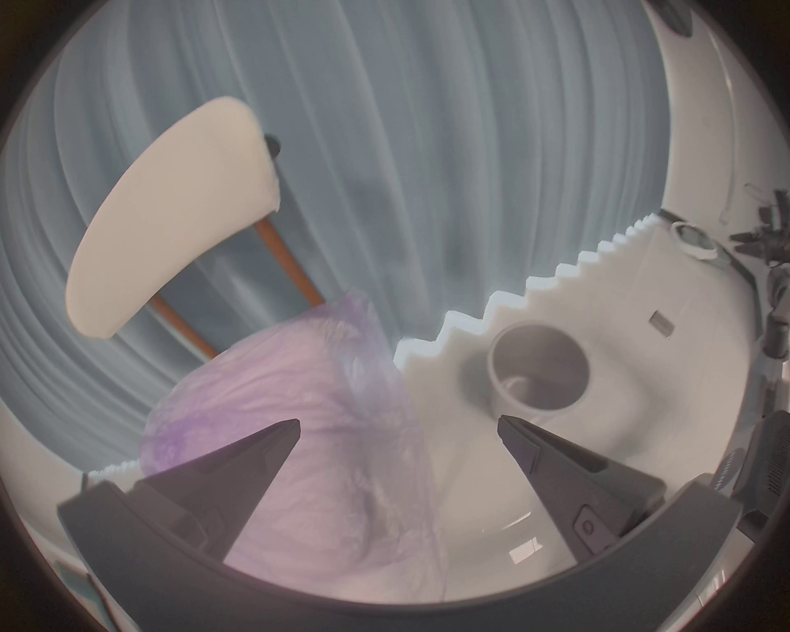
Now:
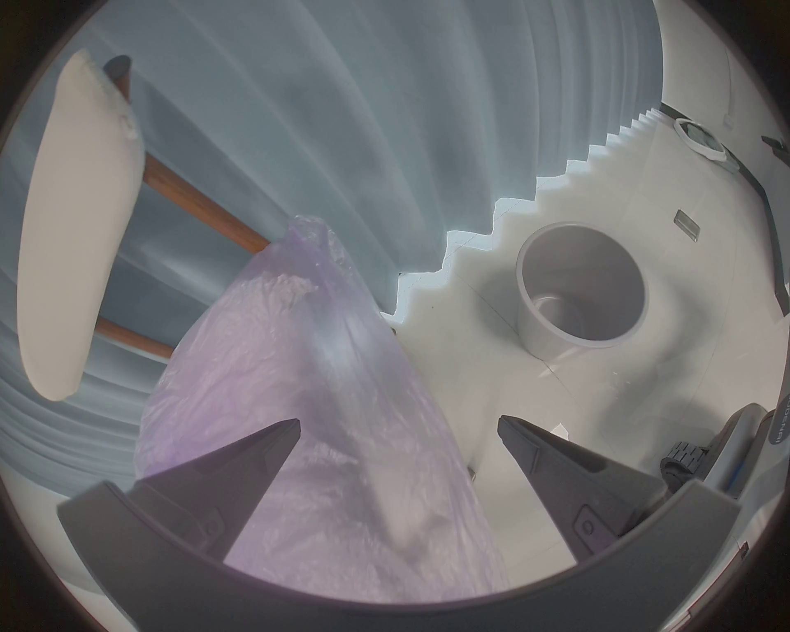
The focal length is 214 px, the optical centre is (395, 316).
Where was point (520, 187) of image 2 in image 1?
[513, 285]
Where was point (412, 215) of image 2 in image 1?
[421, 295]
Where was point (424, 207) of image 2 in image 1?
[431, 290]
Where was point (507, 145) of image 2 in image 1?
[506, 251]
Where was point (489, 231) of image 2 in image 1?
[481, 318]
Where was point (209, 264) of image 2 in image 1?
[265, 291]
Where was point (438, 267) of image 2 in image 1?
[434, 338]
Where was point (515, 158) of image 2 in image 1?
[511, 261]
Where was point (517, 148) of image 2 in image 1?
[514, 254]
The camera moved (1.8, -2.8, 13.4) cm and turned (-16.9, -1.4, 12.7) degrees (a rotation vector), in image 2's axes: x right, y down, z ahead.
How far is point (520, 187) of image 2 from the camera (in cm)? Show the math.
In image 1: (513, 285)
Lens distortion: too large to triangulate
Depth by eye: about 63.8 cm
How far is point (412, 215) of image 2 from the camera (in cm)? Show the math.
In image 1: (421, 295)
Lens distortion: small
Without the rotation = (421, 295) rotated by (16.9, 1.4, -12.7) degrees = (416, 221)
Parallax in y = 221 - 215 = 6 px, too small to triangulate
Depth by eye: about 54.1 cm
